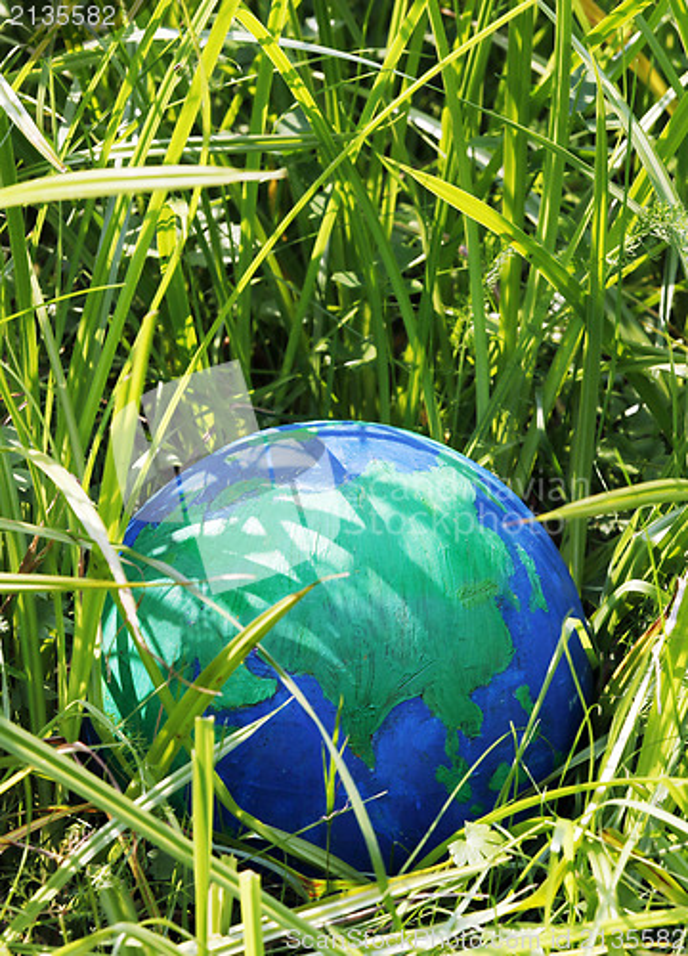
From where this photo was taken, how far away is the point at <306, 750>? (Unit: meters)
0.754 m

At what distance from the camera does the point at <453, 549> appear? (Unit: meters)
0.789 m

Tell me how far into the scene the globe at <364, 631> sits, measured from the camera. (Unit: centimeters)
76.4 cm

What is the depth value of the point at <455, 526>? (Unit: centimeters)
79.7 cm

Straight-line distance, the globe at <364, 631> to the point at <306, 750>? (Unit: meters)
0.064 m

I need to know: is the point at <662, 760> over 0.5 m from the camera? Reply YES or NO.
YES

